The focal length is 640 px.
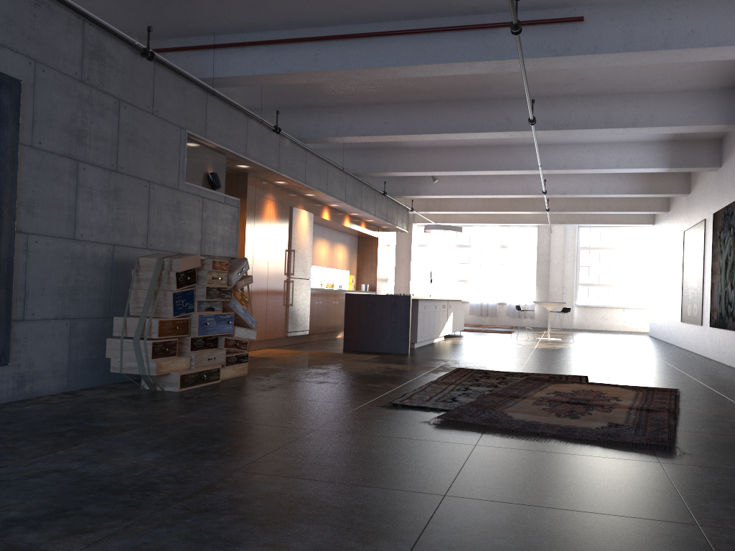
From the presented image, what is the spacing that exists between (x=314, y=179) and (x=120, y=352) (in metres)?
5.79

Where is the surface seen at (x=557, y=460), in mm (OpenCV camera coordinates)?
(959, 1010, 3741)

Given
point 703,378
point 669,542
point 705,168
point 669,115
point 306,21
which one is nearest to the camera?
point 669,542

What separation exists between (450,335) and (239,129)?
30.2 feet

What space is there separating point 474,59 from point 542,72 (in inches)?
79.5

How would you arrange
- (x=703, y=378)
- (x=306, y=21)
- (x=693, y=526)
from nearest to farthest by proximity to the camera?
1. (x=693, y=526)
2. (x=306, y=21)
3. (x=703, y=378)

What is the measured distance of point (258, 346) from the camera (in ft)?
33.5

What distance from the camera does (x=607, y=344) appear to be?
589 inches

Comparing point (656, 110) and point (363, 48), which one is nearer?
point (363, 48)

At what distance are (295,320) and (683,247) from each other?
9.25 meters

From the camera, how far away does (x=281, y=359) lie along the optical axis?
29.3ft

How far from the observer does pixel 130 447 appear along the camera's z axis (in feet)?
12.1

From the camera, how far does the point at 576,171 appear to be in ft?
40.2

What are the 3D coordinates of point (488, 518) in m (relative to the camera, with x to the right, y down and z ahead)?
(0.40, 0.98, 2.72)

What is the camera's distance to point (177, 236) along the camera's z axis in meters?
7.05

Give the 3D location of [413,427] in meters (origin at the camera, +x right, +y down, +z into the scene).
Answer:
(0.13, 0.99, 4.56)

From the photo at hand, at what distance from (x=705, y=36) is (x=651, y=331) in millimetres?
14783

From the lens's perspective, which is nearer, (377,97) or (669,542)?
(669,542)

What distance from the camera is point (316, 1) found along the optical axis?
659 cm

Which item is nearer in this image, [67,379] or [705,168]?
[67,379]

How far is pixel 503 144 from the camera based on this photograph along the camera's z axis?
12360mm

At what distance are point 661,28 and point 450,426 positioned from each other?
4.54 m

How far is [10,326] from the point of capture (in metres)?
4.92
